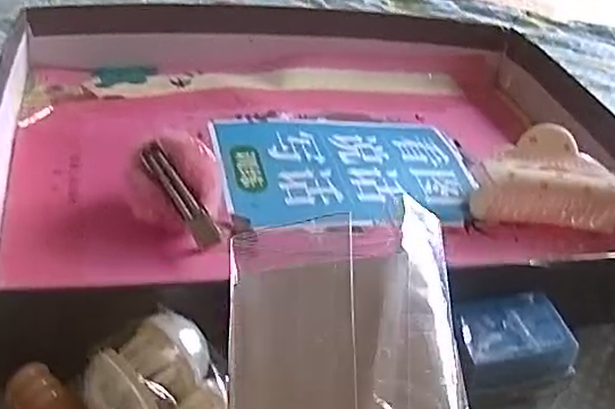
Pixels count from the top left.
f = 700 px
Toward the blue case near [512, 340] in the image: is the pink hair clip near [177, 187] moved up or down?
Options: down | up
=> down
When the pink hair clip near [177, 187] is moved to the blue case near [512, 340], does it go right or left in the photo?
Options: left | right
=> right
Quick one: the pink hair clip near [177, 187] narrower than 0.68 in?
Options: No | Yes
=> No
